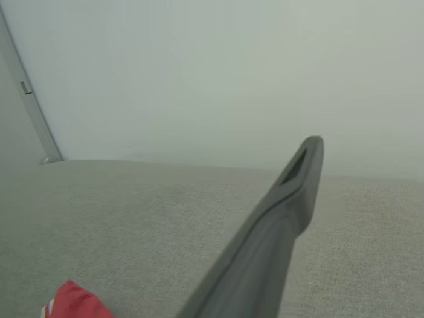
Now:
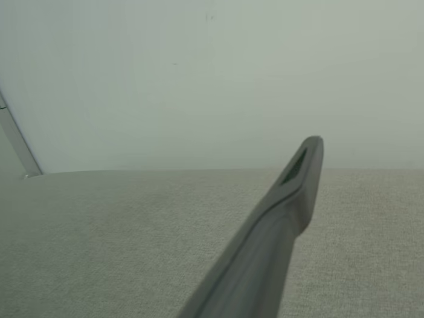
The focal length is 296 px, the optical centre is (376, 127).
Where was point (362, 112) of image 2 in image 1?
[372, 120]
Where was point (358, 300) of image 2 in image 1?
[359, 305]
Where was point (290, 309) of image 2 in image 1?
[295, 309]
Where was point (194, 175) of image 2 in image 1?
[209, 172]
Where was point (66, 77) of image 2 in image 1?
[92, 68]
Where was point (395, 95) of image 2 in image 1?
[405, 107]
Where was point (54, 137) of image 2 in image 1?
[75, 124]
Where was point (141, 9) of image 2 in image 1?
[168, 9]
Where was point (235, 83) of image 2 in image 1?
[252, 85]
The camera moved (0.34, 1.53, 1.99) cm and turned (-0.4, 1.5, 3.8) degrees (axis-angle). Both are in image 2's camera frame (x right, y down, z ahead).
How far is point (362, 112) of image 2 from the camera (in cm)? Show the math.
In image 1: (372, 120)
Lens distortion: small
With the camera's turn undone = (372, 120) rotated by (0.4, -1.5, -3.8) degrees = (364, 118)
Disparity in y = 118 - 112 = 6 px, too small to triangulate
Depth ≈ 63.7 cm
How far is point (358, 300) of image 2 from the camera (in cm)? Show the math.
In image 1: (359, 305)
Lens distortion: small
With the camera's turn undone = (359, 305) rotated by (0.4, -1.5, -3.8) degrees = (363, 303)
Disparity in x = 363 - 358 = 5 px, too small to triangulate
Depth ≈ 24.9 cm
